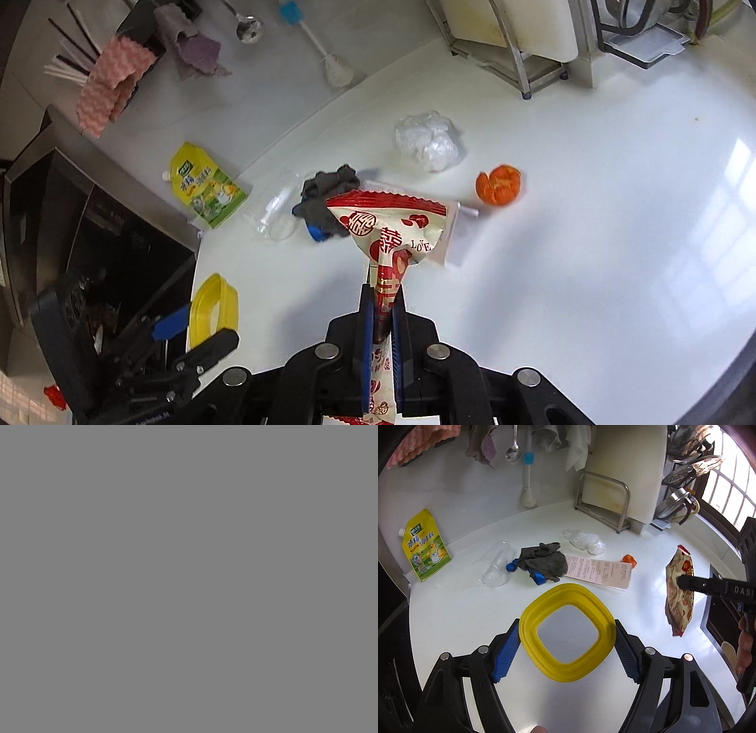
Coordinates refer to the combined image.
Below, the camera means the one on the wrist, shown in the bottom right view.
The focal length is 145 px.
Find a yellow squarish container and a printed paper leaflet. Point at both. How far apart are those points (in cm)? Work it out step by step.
Yellow squarish container: at (567, 633), depth ≈ 23.0 cm
Printed paper leaflet: at (600, 570), depth ≈ 30.0 cm
Offset across the image ≈ 13.0 cm
Depth offset = 30.0 - 23.0 = 7.0 cm
Total distance = √(offset across the image² + depth offset²) = √(13.0² + 7.0²) = 14.8 cm
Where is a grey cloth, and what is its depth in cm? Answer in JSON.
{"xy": [546, 563], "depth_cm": 27.1}
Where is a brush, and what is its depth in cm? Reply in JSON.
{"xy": [528, 484], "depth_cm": 35.4}
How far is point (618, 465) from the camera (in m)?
0.311
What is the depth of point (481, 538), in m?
0.372
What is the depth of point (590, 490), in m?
0.436
